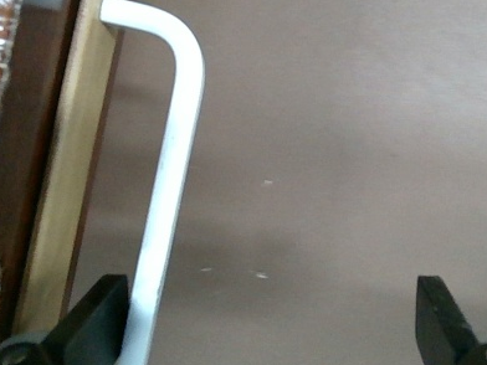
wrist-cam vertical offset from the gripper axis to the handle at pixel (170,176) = up by 5.0cm
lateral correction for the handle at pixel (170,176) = left by 2.5cm
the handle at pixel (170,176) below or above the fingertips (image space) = above
